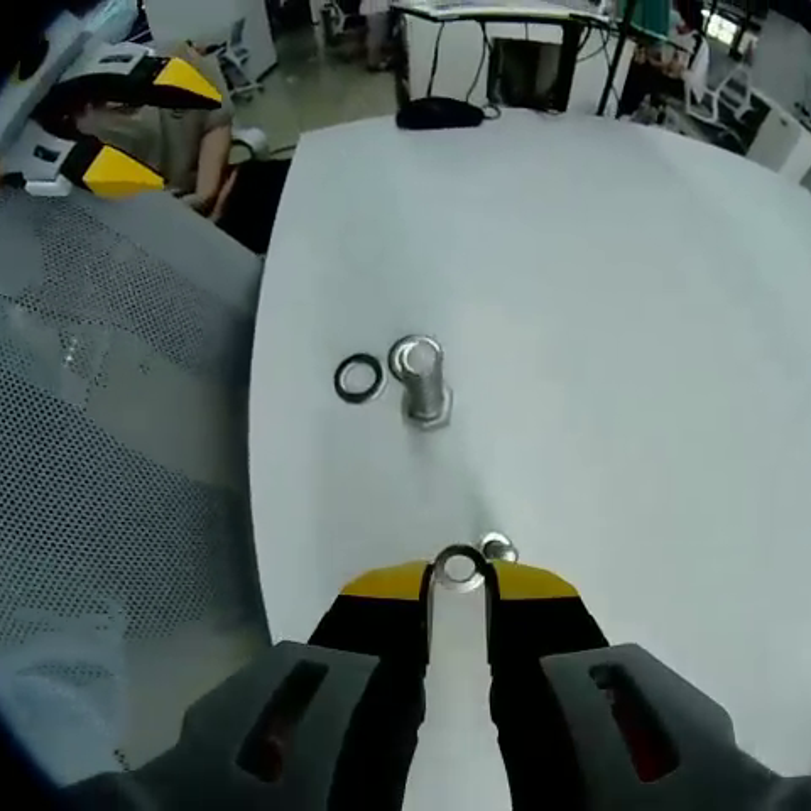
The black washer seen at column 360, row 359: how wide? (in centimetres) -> Approximately 3.5 cm.
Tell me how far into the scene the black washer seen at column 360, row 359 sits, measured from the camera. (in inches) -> About 9.4 in from the camera.
